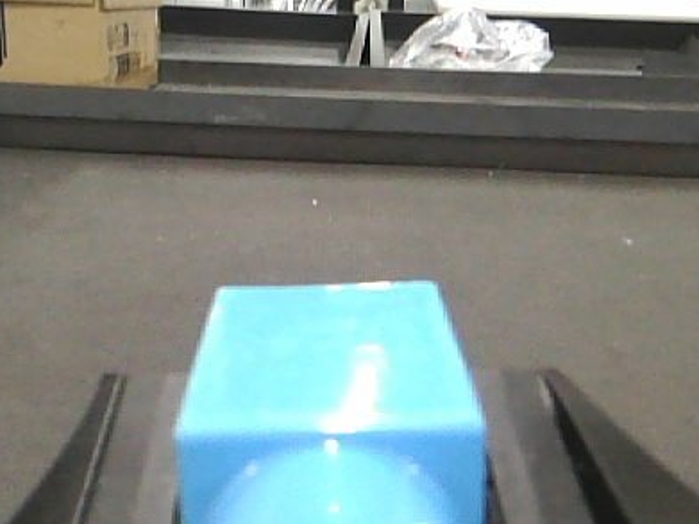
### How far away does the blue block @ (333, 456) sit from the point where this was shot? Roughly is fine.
Its depth is about 8 centimetres.

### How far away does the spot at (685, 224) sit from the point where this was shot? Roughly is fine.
Its depth is about 85 centimetres.

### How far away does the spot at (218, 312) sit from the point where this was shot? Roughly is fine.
Its depth is about 11 centimetres.

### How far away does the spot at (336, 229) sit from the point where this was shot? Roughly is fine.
Its depth is about 81 centimetres.

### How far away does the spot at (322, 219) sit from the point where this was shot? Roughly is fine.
Its depth is about 83 centimetres.

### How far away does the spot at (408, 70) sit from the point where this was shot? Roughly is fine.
Its depth is about 111 centimetres.

